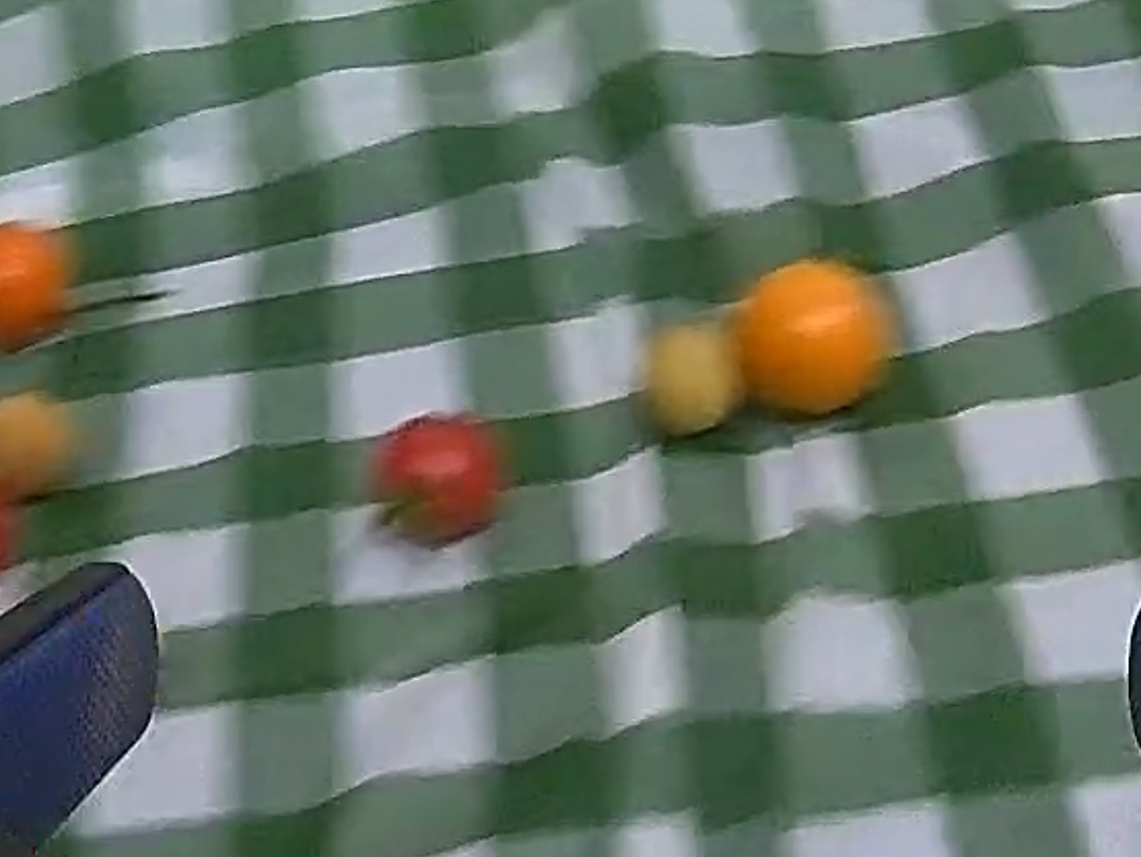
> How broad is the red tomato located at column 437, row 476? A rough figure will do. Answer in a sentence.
For the red tomato located at column 437, row 476, the width is 32mm.
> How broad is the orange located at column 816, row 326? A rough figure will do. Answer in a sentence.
For the orange located at column 816, row 326, the width is 38mm.
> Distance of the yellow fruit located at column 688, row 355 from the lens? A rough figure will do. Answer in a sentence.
From the viewpoint of this photo, the yellow fruit located at column 688, row 355 is 393mm away.
